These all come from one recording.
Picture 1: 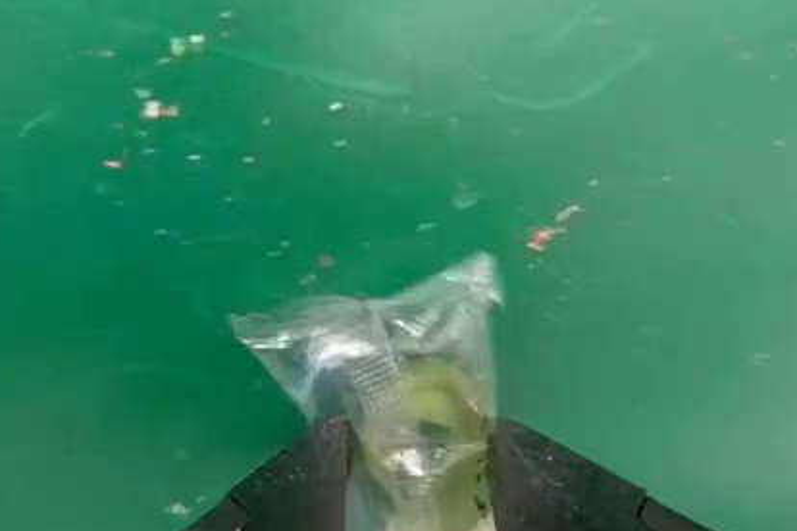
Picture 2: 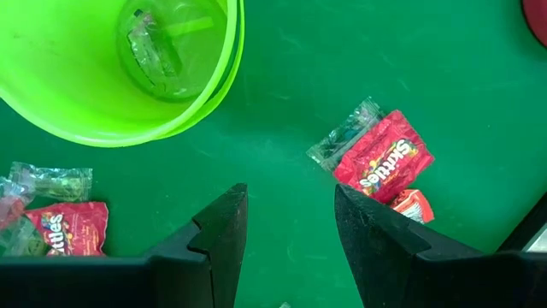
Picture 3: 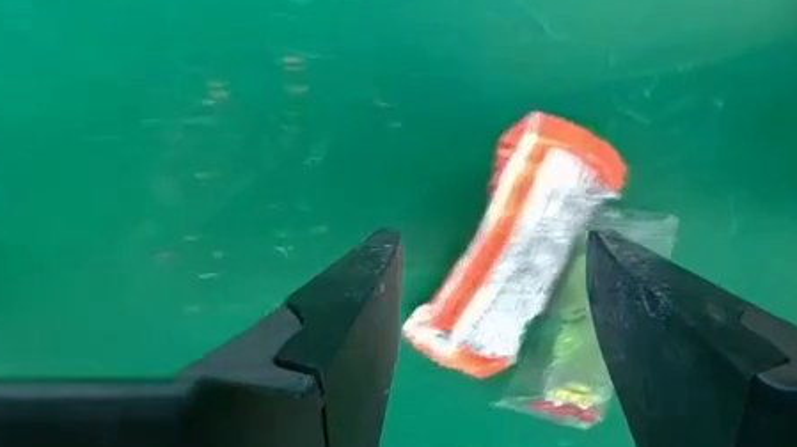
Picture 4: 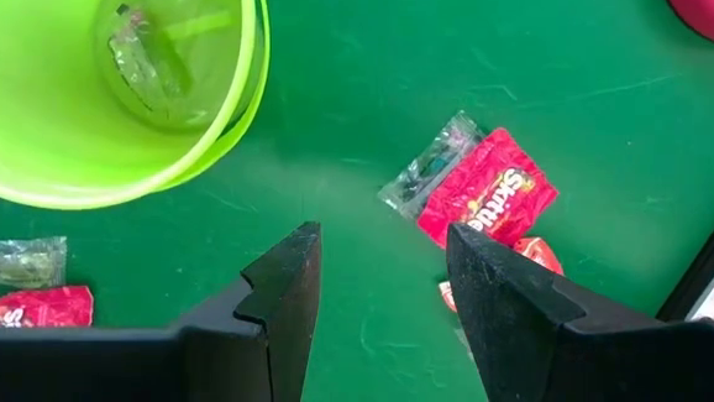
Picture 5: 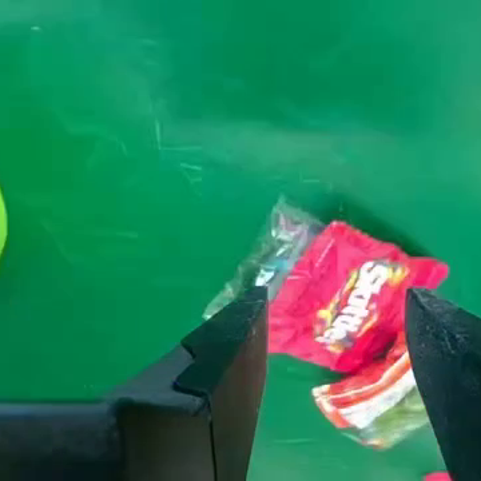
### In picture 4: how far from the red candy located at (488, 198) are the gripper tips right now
174 mm

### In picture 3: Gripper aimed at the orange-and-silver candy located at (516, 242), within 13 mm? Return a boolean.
false

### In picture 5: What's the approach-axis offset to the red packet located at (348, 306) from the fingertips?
93 mm

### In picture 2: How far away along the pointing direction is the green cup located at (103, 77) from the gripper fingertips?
136 mm

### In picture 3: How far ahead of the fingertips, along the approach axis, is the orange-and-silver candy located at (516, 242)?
50 mm

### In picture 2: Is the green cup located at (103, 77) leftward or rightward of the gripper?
left

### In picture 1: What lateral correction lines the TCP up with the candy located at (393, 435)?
4 mm to the left

